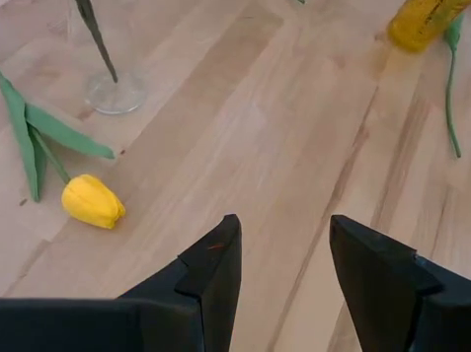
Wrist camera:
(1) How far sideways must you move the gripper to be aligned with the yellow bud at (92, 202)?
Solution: left by 13.0 cm
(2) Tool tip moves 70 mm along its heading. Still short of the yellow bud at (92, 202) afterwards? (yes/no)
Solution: yes
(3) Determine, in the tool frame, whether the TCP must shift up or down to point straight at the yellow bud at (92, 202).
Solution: down
